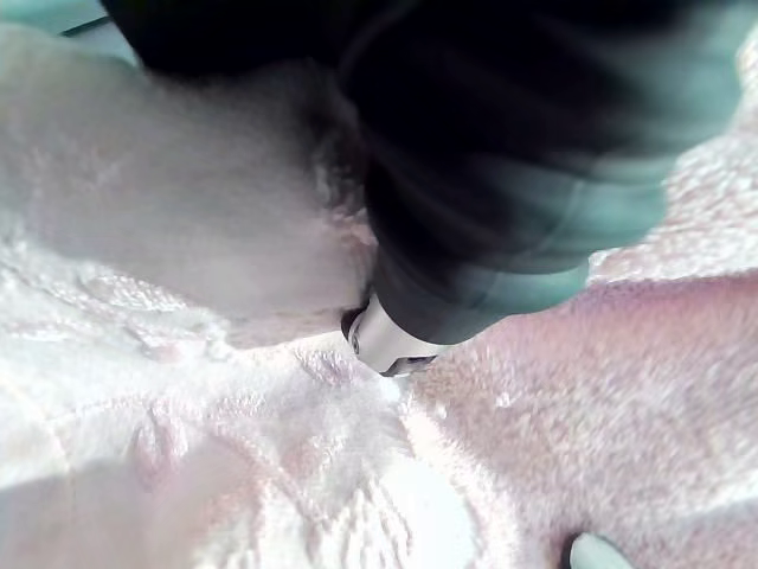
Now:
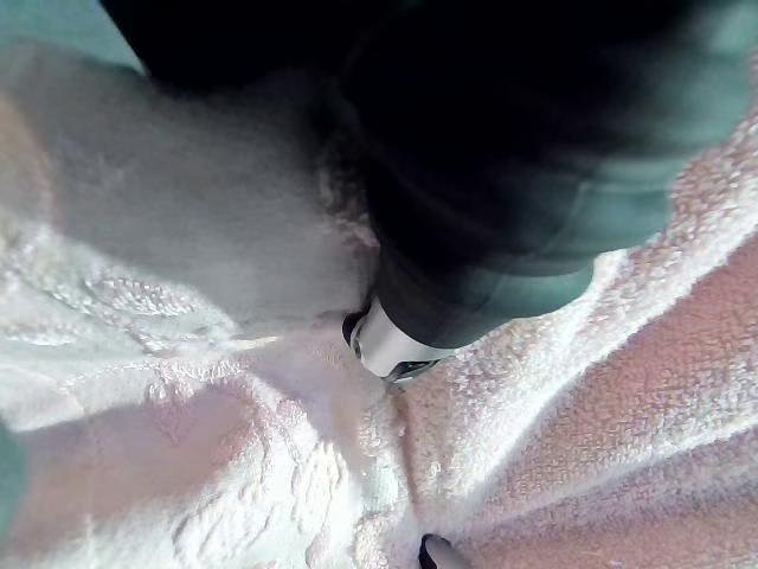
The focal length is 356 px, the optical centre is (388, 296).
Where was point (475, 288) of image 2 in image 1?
on the gripper
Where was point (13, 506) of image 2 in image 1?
out of view
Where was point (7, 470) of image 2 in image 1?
out of view
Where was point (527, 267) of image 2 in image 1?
on the gripper
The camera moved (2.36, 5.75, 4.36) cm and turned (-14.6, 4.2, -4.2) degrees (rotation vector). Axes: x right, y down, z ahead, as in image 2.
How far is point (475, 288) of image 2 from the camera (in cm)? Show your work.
Match in image 1: it moves with the camera, so can't triangulate
Depth ≈ 7.0 cm
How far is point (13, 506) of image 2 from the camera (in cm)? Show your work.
Match in image 1: out of view, so can't triangulate
Depth ≈ 10.3 cm
